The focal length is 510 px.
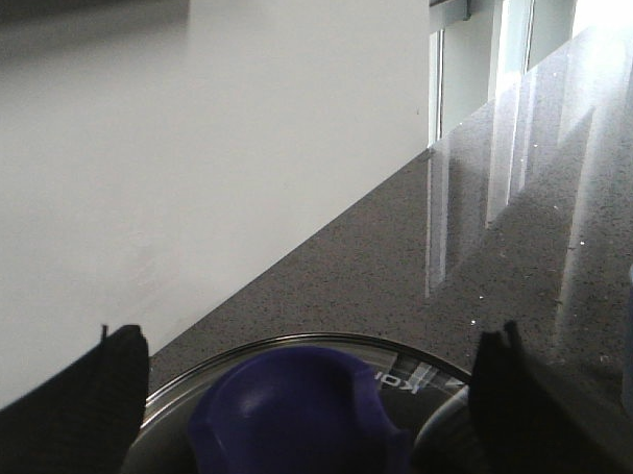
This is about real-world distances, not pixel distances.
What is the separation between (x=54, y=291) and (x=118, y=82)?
151 mm

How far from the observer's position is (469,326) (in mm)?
452

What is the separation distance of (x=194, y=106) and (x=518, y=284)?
13.30 inches

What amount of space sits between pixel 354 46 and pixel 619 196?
1.188ft

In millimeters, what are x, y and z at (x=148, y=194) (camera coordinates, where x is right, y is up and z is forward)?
(-130, 33, 398)

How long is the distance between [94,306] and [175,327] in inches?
3.51

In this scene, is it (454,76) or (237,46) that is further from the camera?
(454,76)

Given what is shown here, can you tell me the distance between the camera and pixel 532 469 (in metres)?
0.087

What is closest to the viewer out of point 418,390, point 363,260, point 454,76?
point 418,390

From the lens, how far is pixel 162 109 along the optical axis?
38.6 cm

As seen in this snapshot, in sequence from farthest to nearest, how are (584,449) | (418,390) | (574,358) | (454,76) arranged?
1. (454,76)
2. (574,358)
3. (418,390)
4. (584,449)

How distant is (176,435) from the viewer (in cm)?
20.2

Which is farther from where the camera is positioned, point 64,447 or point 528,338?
point 528,338

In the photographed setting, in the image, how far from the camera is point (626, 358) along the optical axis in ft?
1.155

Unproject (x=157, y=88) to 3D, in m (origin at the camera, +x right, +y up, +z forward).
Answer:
(-0.118, 0.111, 0.379)

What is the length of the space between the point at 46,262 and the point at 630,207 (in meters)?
0.597

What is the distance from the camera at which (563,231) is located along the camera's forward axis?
56.6cm

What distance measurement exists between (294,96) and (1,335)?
0.319 meters

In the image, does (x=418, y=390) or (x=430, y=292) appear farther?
(x=430, y=292)

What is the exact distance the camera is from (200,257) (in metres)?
0.462

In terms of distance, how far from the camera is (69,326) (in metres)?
0.378

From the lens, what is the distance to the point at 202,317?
19.18 inches

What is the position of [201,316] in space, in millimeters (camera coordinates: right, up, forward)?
(-108, -74, 486)
